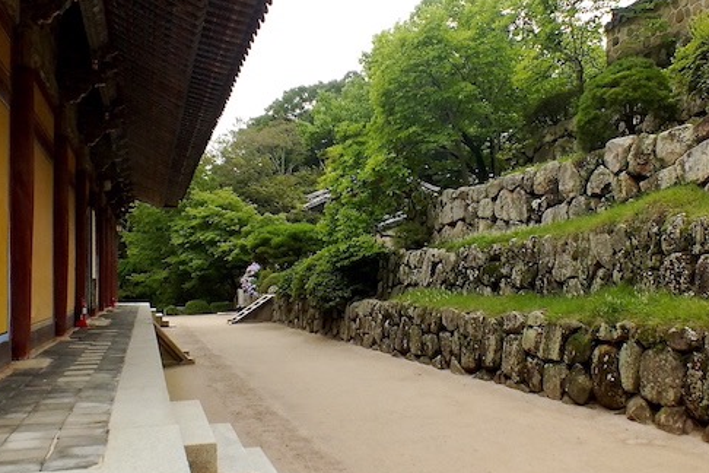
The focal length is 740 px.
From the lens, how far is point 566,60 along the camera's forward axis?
51.2 feet

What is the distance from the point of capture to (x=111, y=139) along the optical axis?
40.9 feet

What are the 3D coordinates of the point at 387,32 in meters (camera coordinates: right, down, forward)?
(0.85, -5.22, 18.61)

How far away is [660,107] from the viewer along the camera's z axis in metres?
11.0

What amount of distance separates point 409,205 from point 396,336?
416cm

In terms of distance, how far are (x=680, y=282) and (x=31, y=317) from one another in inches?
256

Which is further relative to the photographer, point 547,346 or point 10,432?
point 547,346

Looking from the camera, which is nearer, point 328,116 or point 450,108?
point 450,108

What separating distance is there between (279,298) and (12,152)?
65.2 feet

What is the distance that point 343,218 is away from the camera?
1975 cm

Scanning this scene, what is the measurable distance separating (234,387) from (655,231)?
651 centimetres

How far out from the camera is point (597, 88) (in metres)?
11.5

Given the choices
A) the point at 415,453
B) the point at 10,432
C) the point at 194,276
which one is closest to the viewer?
the point at 10,432

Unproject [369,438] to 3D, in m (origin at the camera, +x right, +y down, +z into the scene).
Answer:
(0.16, 2.01, 7.56)

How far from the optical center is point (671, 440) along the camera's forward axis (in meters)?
6.59

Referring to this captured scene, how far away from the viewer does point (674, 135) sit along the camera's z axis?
9374mm

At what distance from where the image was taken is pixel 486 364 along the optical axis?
10702 mm

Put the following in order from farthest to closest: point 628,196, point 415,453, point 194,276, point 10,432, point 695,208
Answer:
point 194,276
point 628,196
point 695,208
point 415,453
point 10,432

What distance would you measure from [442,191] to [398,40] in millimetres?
3676

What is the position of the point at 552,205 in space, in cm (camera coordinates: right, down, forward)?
(329, -53, 1222)

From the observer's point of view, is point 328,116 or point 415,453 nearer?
point 415,453

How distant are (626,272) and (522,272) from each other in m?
2.64

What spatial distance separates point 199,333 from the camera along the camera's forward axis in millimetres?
21999
